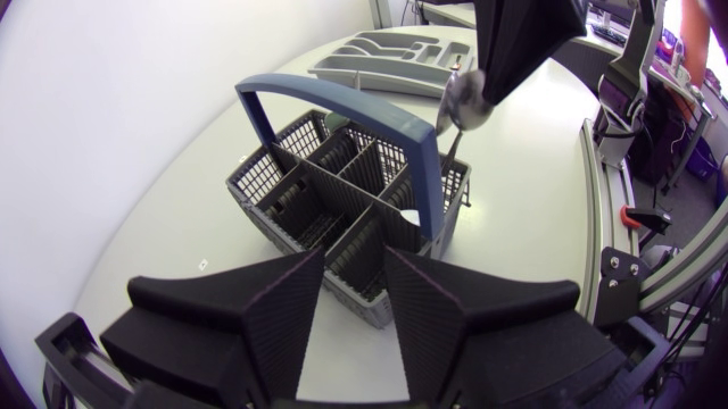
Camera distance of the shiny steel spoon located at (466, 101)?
Its depth is about 11.9 cm.
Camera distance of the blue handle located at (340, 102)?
Its depth is about 13.8 cm.
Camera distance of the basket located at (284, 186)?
Its depth is about 26.6 cm.
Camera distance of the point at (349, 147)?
Its depth is about 29.9 cm.
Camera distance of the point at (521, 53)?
Its depth is about 9.1 cm.
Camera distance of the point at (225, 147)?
Its depth is about 54.4 cm.
